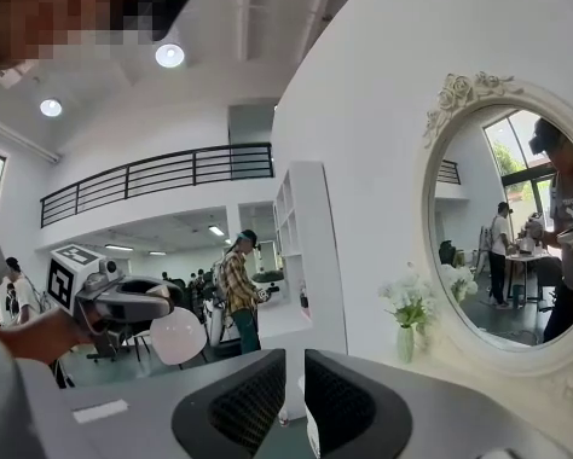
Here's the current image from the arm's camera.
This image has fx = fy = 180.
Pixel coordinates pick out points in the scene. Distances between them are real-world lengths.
straight-line distance the spot at (201, 184) to the spot at (331, 366): 3.3m.
depth of the spot at (219, 205): 2.9m.
depth reading for the spot at (220, 145): 3.1m.
larger camera distance the spot at (331, 366) or the spot at (233, 190): The spot at (233, 190).
Distance (the spot at (233, 190), the spot at (220, 145)): 0.9m.
3D dist the spot at (190, 197) to the spot at (219, 205): 0.5m.
